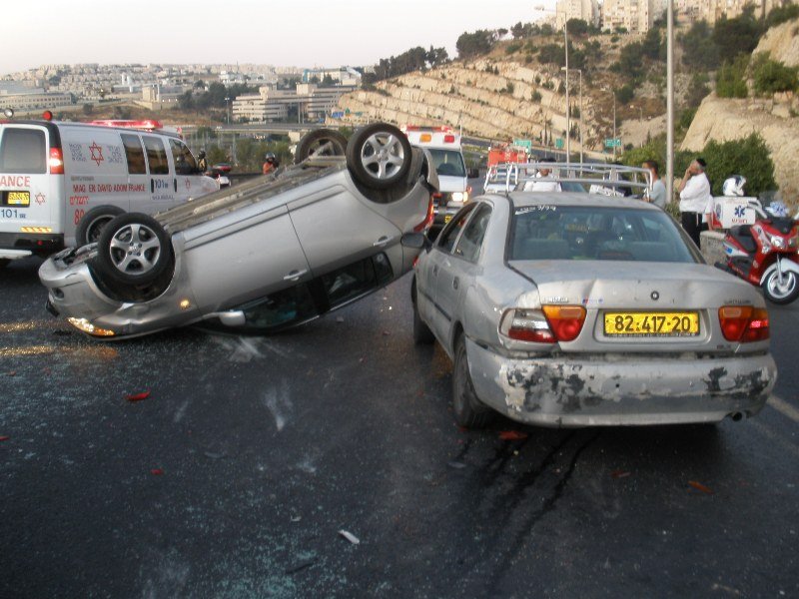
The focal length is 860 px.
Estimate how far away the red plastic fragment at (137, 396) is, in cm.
648.0
